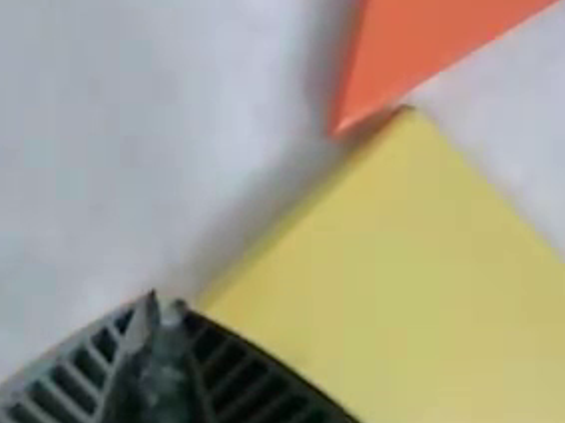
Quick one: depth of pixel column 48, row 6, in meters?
0.131 meters.

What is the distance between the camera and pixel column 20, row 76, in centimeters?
13.2 centimeters.

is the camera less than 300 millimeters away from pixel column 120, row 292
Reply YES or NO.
YES.

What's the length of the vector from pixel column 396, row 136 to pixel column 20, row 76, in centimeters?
5.6 centimeters.

